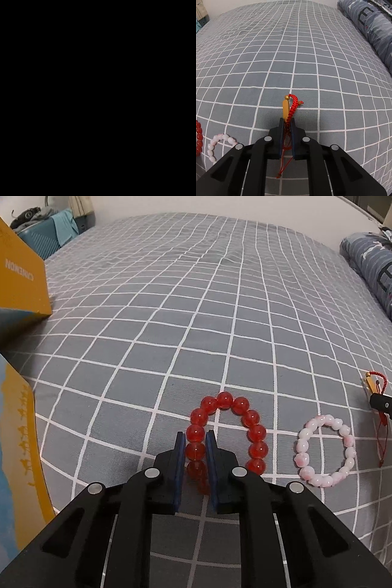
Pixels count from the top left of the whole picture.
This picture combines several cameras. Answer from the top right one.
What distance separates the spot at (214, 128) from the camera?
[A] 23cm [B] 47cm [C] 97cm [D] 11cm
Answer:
D
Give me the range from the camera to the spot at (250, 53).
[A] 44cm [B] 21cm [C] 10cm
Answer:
B
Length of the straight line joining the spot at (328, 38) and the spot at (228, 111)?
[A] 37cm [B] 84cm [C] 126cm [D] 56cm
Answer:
A
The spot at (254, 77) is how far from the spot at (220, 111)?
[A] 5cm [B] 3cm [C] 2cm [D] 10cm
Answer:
D
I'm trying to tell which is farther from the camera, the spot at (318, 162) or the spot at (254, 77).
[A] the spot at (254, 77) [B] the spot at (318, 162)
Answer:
A
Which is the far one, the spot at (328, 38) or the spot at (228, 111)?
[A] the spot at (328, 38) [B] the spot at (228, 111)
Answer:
A
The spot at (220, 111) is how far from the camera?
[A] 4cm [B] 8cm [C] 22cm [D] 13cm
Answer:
D
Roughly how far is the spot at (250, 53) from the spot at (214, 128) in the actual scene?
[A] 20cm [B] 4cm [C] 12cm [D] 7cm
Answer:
A
